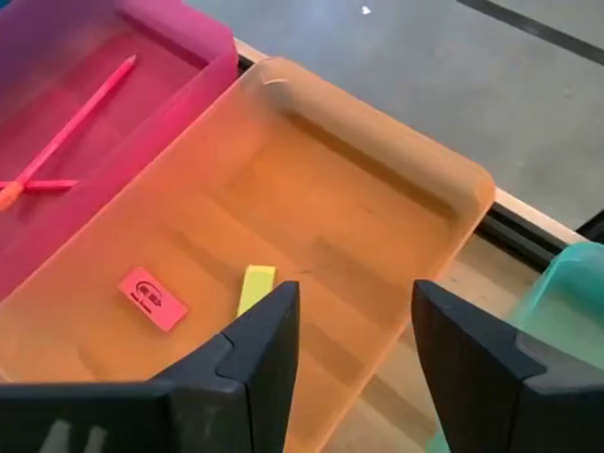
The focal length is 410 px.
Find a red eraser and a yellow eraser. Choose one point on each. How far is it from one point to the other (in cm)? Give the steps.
Red eraser: pixel (145, 291), depth: about 28.5 cm
Yellow eraser: pixel (259, 274), depth: about 28.6 cm
Difference across the image: about 8.1 cm
Depth difference = 28.6 - 28.5 = 0.1 cm
Straight-line distance = sqrt(difference across the image^2 + depth difference^2) = sqrt(8.1^2 + 0.1^2) = 8.1 cm
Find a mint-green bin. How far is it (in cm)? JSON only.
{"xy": [600, 308], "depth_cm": 26.1}
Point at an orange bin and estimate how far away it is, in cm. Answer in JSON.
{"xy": [298, 186], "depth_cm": 32.1}
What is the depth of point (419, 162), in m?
0.275
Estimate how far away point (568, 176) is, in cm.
128.0
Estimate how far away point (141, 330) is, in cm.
28.2
